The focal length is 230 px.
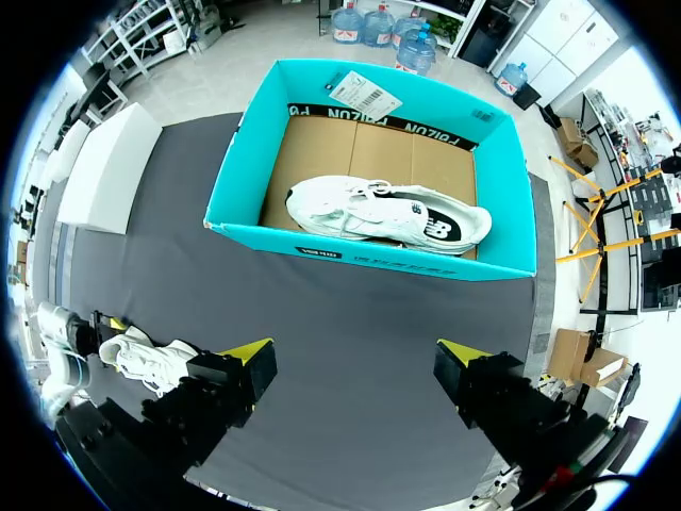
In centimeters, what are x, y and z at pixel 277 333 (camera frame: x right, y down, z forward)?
(-13.0, 11.7, 33.6)

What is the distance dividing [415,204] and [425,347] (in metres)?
0.239

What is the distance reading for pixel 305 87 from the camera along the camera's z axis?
0.292 meters

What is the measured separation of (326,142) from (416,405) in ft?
1.696

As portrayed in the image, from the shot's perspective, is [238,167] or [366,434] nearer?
[238,167]

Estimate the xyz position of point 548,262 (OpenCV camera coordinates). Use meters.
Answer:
(0.476, 0.001, 0.404)

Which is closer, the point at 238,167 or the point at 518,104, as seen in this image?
the point at 238,167

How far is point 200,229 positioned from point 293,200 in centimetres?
20.5

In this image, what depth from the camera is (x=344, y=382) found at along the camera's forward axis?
337 mm

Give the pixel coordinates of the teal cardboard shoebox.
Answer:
(362, 254)

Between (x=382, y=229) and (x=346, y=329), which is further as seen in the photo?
(x=346, y=329)

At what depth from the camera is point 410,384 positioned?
346mm

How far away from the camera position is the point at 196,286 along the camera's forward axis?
1.080 feet

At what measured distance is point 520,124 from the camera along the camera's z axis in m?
1.435

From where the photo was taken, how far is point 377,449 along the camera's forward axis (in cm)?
32.4

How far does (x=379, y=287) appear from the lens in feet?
1.179

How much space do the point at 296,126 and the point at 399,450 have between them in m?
0.682

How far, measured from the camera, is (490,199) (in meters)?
0.341
